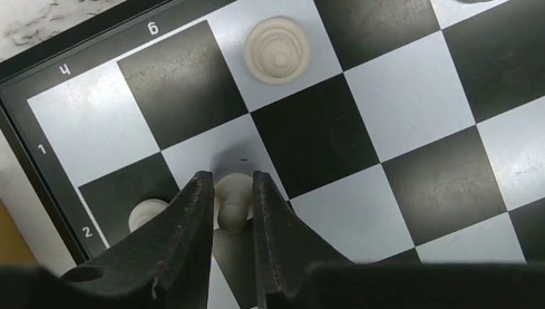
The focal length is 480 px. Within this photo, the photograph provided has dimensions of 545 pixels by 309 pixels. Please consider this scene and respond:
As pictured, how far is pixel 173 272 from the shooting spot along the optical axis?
0.245 feet

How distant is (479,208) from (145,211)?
10.8 centimetres

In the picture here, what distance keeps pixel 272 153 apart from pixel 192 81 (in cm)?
3.4

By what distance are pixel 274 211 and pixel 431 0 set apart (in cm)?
8.2

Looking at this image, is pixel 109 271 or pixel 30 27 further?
pixel 30 27

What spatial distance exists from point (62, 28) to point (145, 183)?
61mm

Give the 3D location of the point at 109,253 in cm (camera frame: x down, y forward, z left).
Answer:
(1.7, 8.5, 2.9)

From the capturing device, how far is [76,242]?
0.165 metres

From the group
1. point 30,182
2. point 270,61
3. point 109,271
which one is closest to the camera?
point 109,271

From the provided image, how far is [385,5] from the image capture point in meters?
0.142

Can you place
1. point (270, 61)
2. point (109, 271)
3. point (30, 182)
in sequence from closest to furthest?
point (109, 271)
point (270, 61)
point (30, 182)

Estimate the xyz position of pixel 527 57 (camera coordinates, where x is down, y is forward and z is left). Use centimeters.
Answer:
(-2.9, 14.6, -7.7)

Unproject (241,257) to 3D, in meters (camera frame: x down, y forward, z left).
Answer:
(0.034, 0.166, 0.011)

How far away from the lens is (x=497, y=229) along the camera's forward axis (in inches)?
6.37

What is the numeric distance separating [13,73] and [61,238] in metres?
0.058

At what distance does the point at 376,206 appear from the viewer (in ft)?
0.526

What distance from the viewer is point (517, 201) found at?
159 millimetres

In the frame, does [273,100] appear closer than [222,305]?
Yes

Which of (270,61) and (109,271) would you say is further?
(270,61)

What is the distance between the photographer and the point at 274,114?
15.2 centimetres

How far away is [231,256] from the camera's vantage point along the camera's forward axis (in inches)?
6.54

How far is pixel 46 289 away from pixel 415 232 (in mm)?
143

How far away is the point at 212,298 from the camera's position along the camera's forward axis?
0.171 m
